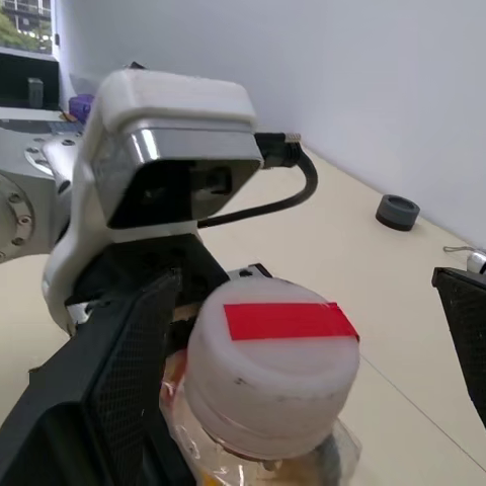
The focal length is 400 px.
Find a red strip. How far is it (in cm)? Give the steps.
Position in the image: (250, 321)
Endpoints: (228, 320), (349, 322)
Span in the image = sqrt((349 - 228)**2 + (322 - 320)**2) = 121 px
True span ~ 3.3 cm
Depth = focal length * true span / span in the image = 400 * 3.3 / 121 = 10.9 cm
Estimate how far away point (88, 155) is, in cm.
13.0
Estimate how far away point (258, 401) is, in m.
0.09
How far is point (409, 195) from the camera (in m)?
0.74
